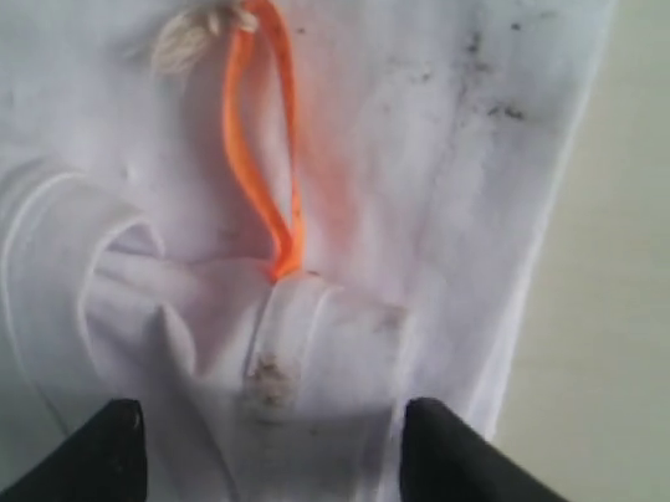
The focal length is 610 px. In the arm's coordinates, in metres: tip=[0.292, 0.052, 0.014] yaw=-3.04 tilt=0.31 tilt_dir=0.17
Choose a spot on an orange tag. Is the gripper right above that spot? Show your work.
Orange tag: at (271, 149)
Going straight down, the gripper lands at: (277, 446)
Gap right in the picture ≈ -0.010 m
Gap up in the picture ≈ 0.053 m
Picture right, in the arm's axes = (cos(yaw), sin(yaw)) = (cos(-3.04), sin(-3.04)) = (-0.995, -0.101)
Picture up, in the arm's axes = (-sin(yaw), cos(yaw)) = (0.101, -0.995)
Move = gap right × picture right + gap up × picture up = -0.010 × (-0.995, -0.101) + 0.053 × (0.101, -0.995) = (0.015, -0.052) m
New position = tip + move = (0.292, 0.052) + (0.015, -0.052) = (0.307, 0.000) m
Length of the move = √(0.015² + (-0.052)²) = 0.054 m
Lined up (within 0.02 m)? 0.054 ≥ 0.02, so no
